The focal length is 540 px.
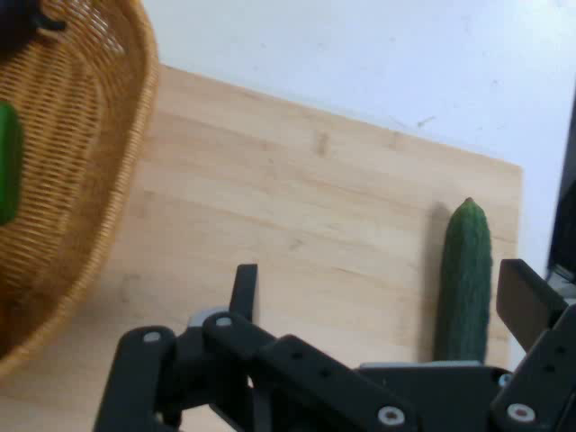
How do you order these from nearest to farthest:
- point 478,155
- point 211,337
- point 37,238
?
point 211,337 < point 37,238 < point 478,155

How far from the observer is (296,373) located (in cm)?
10.8

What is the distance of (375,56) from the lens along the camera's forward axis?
1.766ft

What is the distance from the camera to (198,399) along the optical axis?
133 millimetres

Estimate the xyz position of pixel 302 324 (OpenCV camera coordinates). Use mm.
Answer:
(11, 85, 421)

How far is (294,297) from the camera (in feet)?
1.407

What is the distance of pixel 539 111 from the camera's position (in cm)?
55.1

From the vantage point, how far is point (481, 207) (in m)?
0.474

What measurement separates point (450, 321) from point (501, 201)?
0.135 m

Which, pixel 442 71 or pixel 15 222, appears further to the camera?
pixel 442 71

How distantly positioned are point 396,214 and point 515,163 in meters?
0.139

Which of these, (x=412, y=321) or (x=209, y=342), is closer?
(x=209, y=342)

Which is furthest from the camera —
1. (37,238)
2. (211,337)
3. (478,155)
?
(478,155)

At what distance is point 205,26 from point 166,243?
21.8cm

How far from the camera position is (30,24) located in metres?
0.450

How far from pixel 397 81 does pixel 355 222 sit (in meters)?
0.160

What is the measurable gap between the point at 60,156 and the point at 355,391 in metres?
0.393

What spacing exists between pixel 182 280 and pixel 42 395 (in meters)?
0.120

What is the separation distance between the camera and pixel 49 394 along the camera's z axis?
0.372 m

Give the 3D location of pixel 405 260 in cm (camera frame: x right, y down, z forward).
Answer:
(9.8, 3.8, 46.0)

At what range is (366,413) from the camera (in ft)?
0.312

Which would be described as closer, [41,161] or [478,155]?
[41,161]

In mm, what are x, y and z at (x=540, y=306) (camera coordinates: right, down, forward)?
(69, 25, 151)
